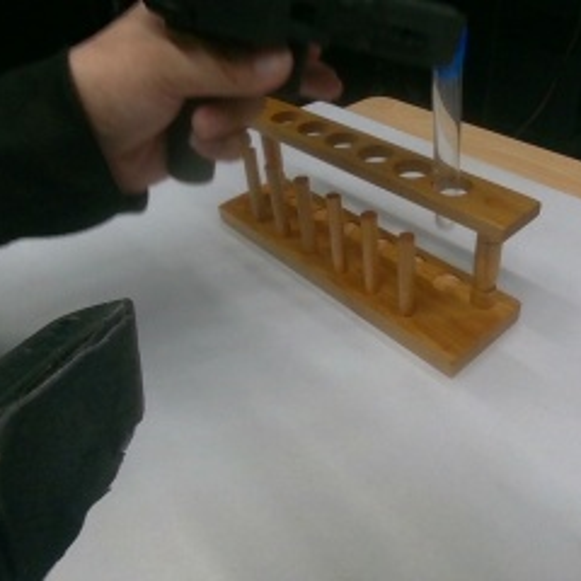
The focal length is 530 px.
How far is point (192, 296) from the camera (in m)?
0.369
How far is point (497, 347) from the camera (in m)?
0.315
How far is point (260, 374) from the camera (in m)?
0.311
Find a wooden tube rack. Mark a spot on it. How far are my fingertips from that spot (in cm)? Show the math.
Where the fingertips would meet: pixel (384, 320), depth: about 11.2 cm
Wooden tube rack: pixel (439, 306), depth: about 32.4 cm
Ahead = object depth - fingertip depth = 32.4 - 11.2 = 21.2 cm
Right of the fingertips: about 5.0 cm
Down from the fingertips: about 0.4 cm
Distance = sqrt(ahead^2 + right^2 + down^2) = sqrt(21.2^2 + 5.0^2 + 0.4^2) = 21.8 cm
